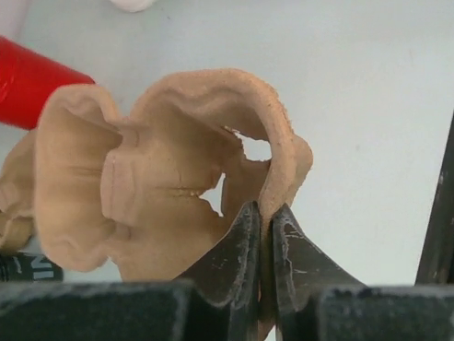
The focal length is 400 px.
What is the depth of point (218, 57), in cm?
52.2
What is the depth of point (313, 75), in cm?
46.9
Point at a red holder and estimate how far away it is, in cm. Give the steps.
Location: (29, 75)
Edge pixels: (18, 127), (42, 55)
Span in pixels = sqrt((42 - 18)^2 + (127 - 55)^2) = 76 px
Physical span ≈ 9.8 cm
Distance = focal length * physical span / span in pixels = 400 * 9.8 / 76 = 51.6 cm
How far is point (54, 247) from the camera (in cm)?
23.5
